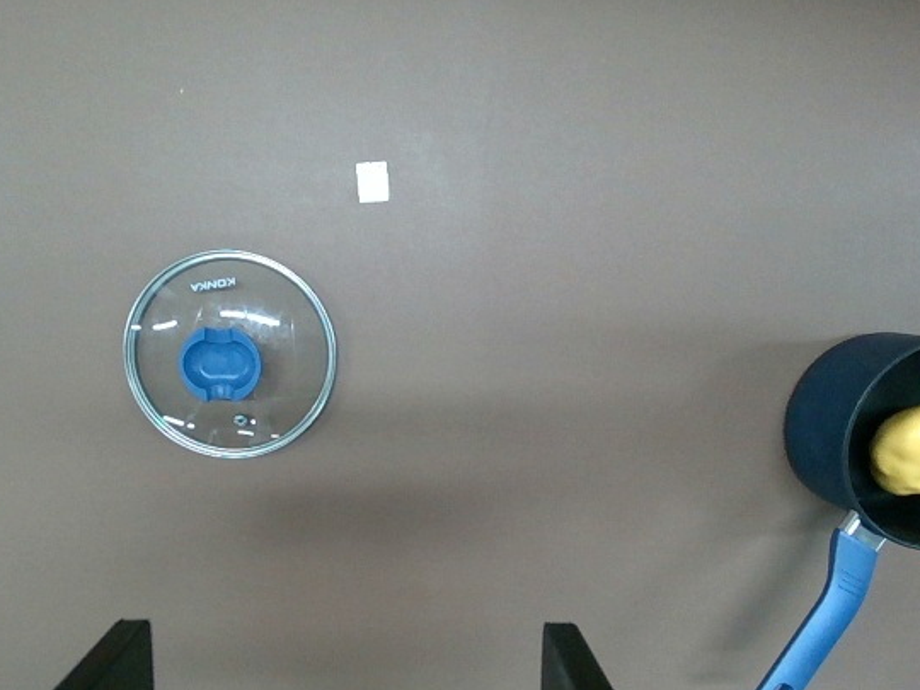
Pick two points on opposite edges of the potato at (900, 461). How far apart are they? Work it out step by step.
Actual size ≈ 6.9 cm
Opposite edges: (900, 411), (900, 494)
Apparent size = 494 - 411 = 83 px
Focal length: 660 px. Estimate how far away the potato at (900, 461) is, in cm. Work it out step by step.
Depth = focal length * actual size / apparent size = 660 * 6.9 / 83 = 54.9 cm
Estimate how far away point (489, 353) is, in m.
0.552
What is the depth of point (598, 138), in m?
0.524
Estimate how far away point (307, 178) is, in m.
0.520
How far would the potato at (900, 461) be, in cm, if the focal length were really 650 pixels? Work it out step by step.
Depth = focal length * actual size / apparent size = 650 * 6.9 / 83 = 54.0 cm
